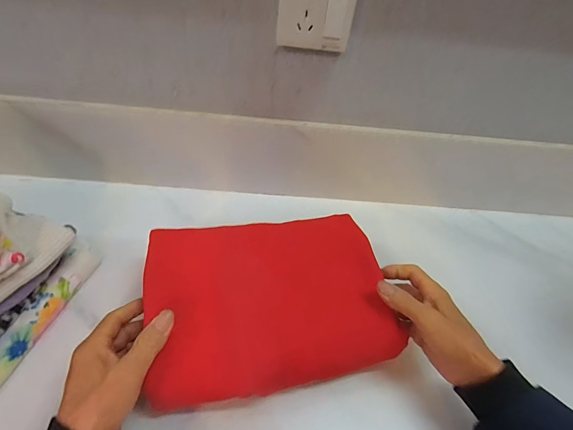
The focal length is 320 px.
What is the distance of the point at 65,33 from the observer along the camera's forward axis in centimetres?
40.1

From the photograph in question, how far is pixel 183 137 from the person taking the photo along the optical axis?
1.606 ft

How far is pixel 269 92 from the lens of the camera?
448mm

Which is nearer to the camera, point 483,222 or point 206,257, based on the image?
point 206,257

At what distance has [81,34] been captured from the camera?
0.401 meters

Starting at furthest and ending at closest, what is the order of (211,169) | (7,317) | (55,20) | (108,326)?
1. (211,169)
2. (55,20)
3. (7,317)
4. (108,326)

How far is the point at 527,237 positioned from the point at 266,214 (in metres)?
0.453

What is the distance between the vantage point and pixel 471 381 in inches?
11.85

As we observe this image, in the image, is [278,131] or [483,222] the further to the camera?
[483,222]

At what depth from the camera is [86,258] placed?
1.412 feet

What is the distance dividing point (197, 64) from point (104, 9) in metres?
0.117

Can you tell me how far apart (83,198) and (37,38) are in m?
0.214

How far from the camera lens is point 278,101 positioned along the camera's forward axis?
45.7 centimetres

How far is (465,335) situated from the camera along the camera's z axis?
300 mm

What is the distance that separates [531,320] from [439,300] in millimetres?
282

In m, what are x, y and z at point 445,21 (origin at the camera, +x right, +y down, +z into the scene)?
(0.193, -0.234, 0.384)

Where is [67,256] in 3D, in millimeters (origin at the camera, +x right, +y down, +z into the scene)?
(-286, 54, 414)

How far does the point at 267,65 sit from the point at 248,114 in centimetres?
7.7

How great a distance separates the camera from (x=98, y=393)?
24.5cm

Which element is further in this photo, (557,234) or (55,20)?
(557,234)

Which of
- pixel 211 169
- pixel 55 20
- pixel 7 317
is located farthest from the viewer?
pixel 211 169

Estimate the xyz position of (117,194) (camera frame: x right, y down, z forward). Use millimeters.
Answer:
(-268, -32, 501)

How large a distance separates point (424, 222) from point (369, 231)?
0.105 m
